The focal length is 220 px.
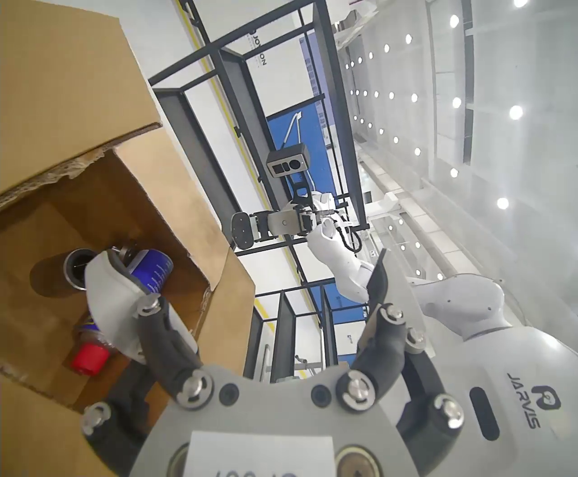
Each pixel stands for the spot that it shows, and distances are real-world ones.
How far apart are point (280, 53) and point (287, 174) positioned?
2683mm

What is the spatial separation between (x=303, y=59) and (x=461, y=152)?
12.218 ft

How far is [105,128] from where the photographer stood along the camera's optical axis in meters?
0.208

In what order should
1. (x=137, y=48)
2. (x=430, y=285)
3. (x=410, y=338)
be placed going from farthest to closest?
(x=137, y=48) → (x=430, y=285) → (x=410, y=338)

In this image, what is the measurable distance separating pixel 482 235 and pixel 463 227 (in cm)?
36.4

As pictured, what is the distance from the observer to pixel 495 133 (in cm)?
334.6

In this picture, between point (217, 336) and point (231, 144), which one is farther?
point (231, 144)

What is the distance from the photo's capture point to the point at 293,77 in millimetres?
2387

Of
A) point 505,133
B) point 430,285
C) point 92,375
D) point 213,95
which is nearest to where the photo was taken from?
point 92,375

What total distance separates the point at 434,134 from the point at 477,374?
5.482 metres

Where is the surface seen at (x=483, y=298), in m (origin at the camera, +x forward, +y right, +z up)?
(0.411, 0.419, -0.113)

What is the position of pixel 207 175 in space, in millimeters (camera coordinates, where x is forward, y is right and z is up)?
(1140, -367, 352)

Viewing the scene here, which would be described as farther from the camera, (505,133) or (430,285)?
(505,133)

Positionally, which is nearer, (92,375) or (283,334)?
(92,375)

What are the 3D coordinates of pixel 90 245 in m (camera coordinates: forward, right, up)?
(0.306, -0.273, -0.004)

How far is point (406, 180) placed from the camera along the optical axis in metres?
5.401

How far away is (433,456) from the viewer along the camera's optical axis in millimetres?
51

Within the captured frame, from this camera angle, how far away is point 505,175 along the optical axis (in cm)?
346.4

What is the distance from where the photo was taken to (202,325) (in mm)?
293

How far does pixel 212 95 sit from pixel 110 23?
275.9 centimetres

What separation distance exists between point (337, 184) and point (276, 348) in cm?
252.1

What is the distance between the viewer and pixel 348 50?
15.397ft

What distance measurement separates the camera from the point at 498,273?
391.2 cm
